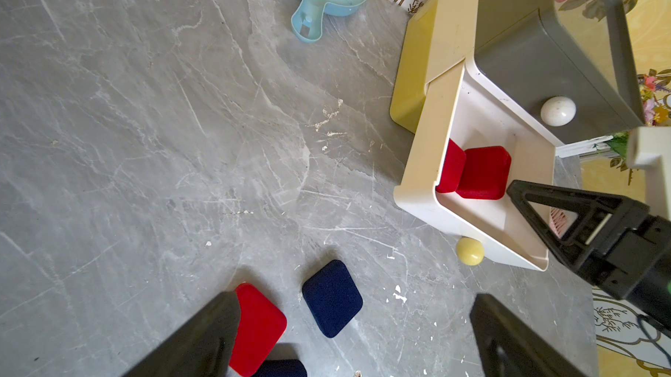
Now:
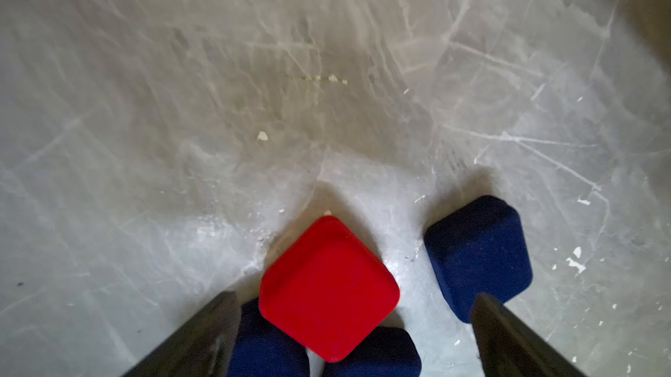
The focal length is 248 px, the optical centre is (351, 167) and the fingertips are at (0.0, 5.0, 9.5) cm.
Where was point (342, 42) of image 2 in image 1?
[250, 196]
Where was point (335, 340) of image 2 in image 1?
[249, 361]
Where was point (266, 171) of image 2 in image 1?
[209, 262]
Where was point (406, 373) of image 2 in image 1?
out of view
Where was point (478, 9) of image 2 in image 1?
[312, 176]
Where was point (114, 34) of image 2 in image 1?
[140, 205]
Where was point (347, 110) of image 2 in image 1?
[253, 225]
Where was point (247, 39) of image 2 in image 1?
[204, 200]
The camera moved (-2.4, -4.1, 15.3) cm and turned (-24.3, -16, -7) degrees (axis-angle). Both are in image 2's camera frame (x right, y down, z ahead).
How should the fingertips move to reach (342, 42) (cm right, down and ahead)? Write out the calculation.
In image 1: (250, 196)
Lens distortion: small, but non-square pixels can throw off triangulation
Depth ≈ 11.7 cm
Right of the camera ≈ -0.4 cm
Down from the camera ≈ -5.5 cm
Offset = (right, down, depth) − fingertips = (-0.4, -5.5, 11.7) − (0.0, 5.0, 9.5) = (-0.4, -10.5, 2.2) cm
Between the fingers? no
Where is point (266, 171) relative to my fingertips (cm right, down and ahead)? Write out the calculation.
In image 1: (209, 262)
Lens distortion: small, but non-square pixels can throw off triangulation
Depth ≈ 12.3 cm
Right of the camera = (x − centre x) × depth ÷ focal length = (266 − 351) × 12.3 ÷ 248 = -4.2 cm
Down from the camera = (y − centre y) × depth ÷ focal length = (171 − 167) × 12.3 ÷ 248 = 0.2 cm
Offset = (right, down, depth) − fingertips = (-4.2, 0.2, 12.3) − (0.0, 5.0, 9.5) = (-4.2, -4.8, 2.8) cm
Between the fingers? no
